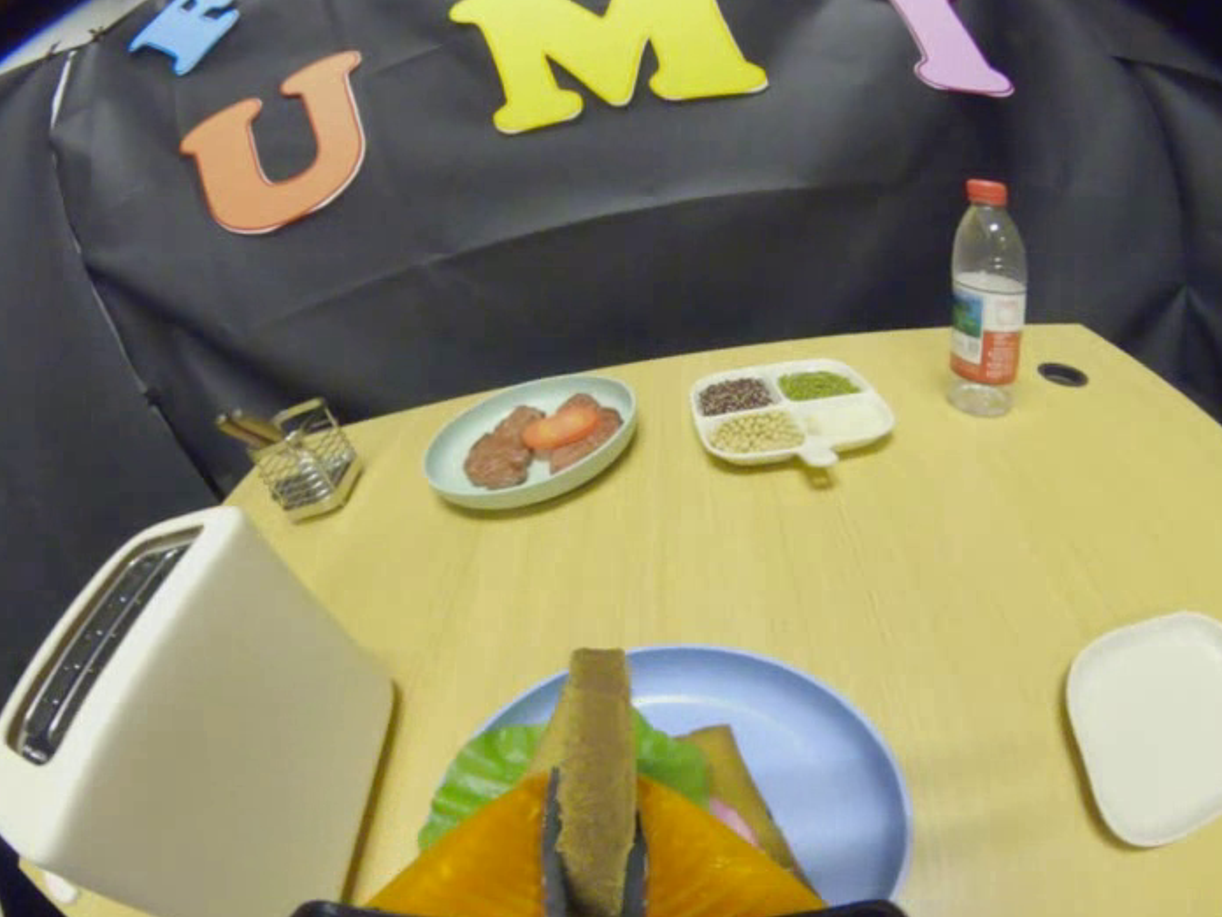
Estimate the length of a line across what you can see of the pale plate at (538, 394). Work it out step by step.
Actual size ≈ 20.3 cm
Edges: (428, 477), (634, 408)
Size in the image = sqrt((634 - 428)^2 + (477 - 408)^2) = 217 px
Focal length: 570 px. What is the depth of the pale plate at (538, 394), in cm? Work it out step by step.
Distance from the camera = focal length * actual size / size in the image = 570 * 20.3 / 217 = 53.3 cm
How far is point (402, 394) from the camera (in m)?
0.769
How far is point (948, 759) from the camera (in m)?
0.206
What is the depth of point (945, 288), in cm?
62.7
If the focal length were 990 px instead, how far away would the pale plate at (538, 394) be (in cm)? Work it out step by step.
Distance from the camera = focal length * actual size / size in the image = 990 * 20.3 / 217 = 92.6 cm
